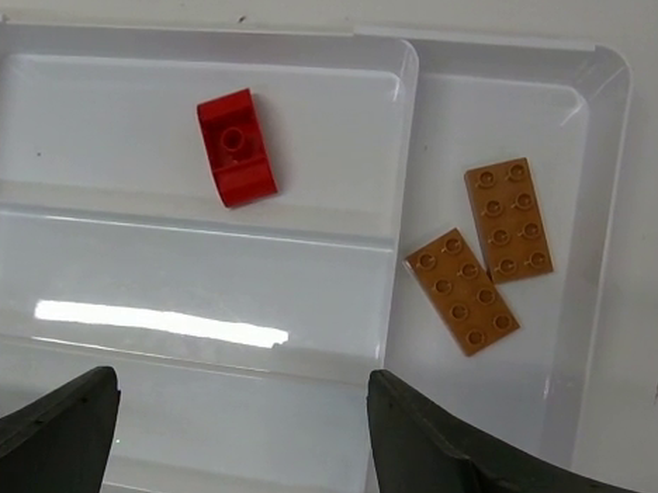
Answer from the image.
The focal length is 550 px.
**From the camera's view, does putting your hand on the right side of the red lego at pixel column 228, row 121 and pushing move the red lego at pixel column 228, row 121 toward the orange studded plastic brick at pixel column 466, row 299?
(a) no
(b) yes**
(a) no

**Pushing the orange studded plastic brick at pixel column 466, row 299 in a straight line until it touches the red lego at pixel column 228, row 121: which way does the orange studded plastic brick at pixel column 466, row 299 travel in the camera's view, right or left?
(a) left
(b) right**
(a) left

